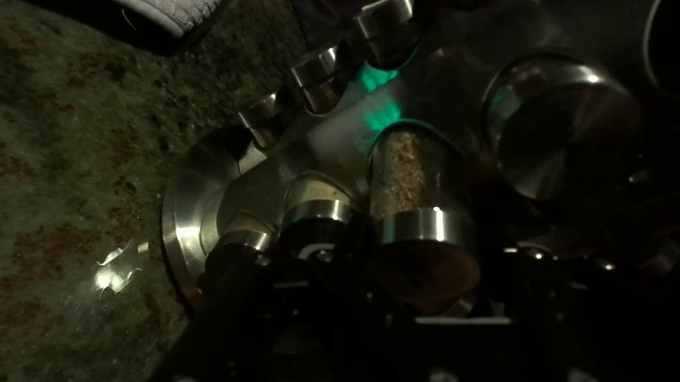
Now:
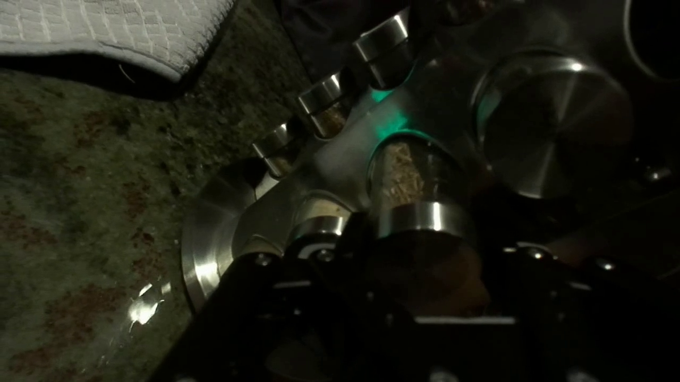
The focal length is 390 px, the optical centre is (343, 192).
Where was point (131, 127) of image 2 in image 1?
[126, 75]
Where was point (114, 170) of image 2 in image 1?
[104, 114]
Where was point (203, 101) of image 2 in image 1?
[203, 63]
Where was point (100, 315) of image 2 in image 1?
[71, 255]
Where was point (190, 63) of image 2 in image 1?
[194, 21]
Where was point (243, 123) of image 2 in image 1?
[240, 91]
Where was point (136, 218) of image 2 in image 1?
[121, 166]
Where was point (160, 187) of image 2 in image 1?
[149, 139]
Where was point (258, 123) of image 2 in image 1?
[255, 94]
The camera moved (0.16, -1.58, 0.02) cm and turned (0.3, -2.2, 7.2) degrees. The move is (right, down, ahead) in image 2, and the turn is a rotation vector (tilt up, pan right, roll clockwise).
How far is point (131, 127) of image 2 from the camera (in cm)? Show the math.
In image 1: (126, 75)
Lens distortion: small
Corrected for the turn = (126, 75) rotated by (-0.3, 2.2, -7.2) degrees = (133, 106)
Disparity in y = 106 - 127 = -21 px
Pixels from centre = 106 - 192 = -86 px
Depth = (focal length × move down - pixels from centre × move ahead) / disparity = (390 × (-1.58) - (-86) × 0.02) / (-21) = (-616.2 - (-1.72)) / (-21) = -614.48 / (-21) = 29.3 cm
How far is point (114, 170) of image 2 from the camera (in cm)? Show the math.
In image 1: (104, 114)
Lens distortion: small
Corrected for the turn = (104, 114) rotated by (-0.3, 2.2, -7.2) degrees = (117, 147)
Disparity in y = 147 - 170 = -23 px
Pixels from centre = 147 - 192 = -45 px
Depth = (focal length × move down - pixels from centre × move ahead) / disparity = (390 × (-1.58) - (-45) × 0.02) / (-23) = (-616.2 - (-0.9)) / (-23) = -615.3 / (-23) = 26.8 cm
